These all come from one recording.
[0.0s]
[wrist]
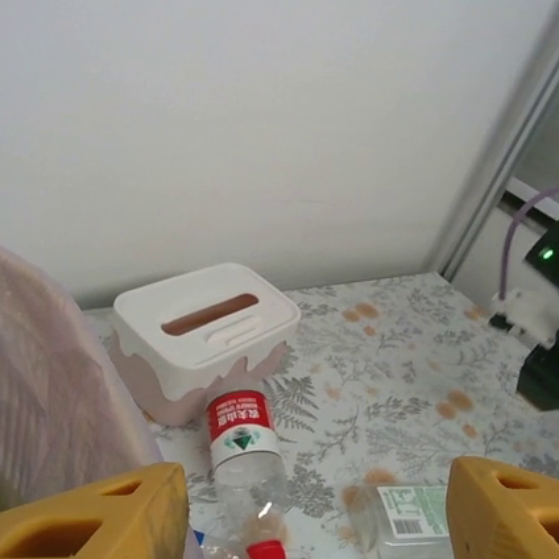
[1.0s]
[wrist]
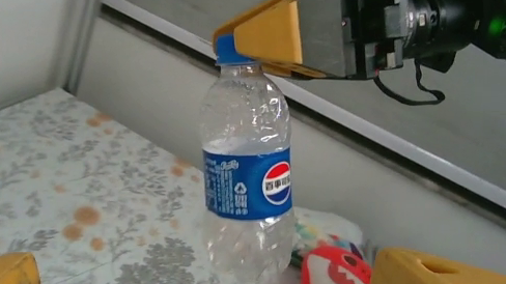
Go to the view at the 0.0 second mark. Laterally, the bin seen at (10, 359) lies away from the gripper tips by 4.3 in to the left.
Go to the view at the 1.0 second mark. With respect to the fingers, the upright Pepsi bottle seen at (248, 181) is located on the right.
